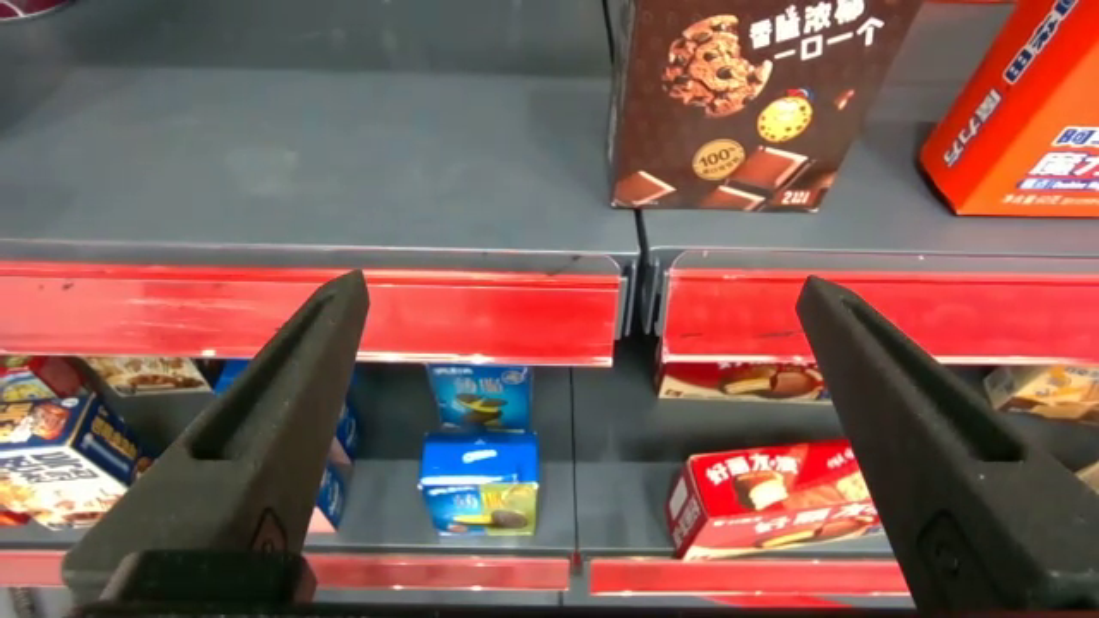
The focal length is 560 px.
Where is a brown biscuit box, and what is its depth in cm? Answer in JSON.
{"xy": [749, 76], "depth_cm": 19.5}
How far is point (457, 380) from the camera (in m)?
0.55
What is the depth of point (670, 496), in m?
0.55
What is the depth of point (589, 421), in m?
0.64
